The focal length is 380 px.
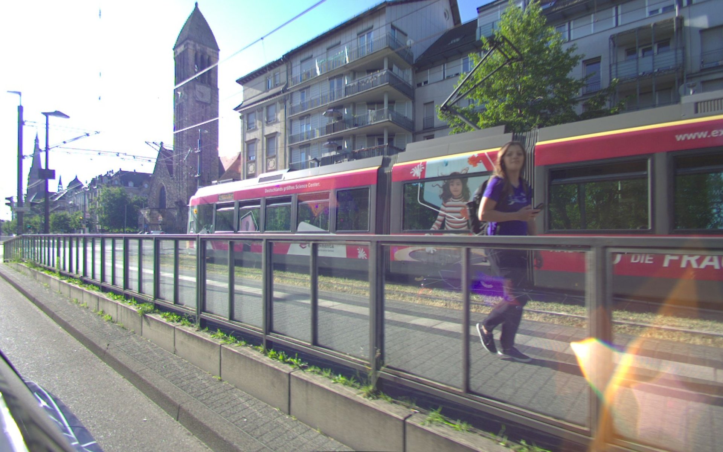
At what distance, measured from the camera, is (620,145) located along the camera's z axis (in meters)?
6.26

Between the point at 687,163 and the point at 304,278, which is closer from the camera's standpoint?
the point at 687,163

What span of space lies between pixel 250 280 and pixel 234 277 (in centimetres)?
111

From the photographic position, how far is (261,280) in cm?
1019

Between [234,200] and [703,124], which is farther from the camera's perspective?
[234,200]

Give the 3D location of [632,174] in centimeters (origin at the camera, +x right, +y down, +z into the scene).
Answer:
(558, -98, 758)

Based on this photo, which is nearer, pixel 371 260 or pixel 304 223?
pixel 371 260

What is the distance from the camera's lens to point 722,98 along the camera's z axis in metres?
5.62

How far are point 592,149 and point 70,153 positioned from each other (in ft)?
85.8

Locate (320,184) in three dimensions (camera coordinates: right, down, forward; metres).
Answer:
(-1.05, -1.18, 11.24)

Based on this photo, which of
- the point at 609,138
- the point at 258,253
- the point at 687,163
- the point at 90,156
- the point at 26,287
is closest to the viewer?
the point at 609,138

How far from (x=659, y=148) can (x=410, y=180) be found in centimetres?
469

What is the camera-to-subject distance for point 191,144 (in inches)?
3132

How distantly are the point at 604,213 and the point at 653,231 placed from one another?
584 centimetres

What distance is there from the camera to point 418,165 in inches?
353

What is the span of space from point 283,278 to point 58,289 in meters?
5.13

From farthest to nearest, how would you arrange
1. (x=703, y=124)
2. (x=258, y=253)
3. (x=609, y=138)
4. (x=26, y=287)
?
(x=258, y=253) > (x=26, y=287) > (x=609, y=138) > (x=703, y=124)

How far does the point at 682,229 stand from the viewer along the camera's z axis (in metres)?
1.34

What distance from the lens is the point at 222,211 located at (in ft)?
50.2

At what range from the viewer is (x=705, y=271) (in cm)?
544

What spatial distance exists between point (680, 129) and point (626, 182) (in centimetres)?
101

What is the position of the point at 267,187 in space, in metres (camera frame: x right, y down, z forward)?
(-3.08, -1.27, 13.14)

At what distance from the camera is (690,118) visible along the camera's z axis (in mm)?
5723
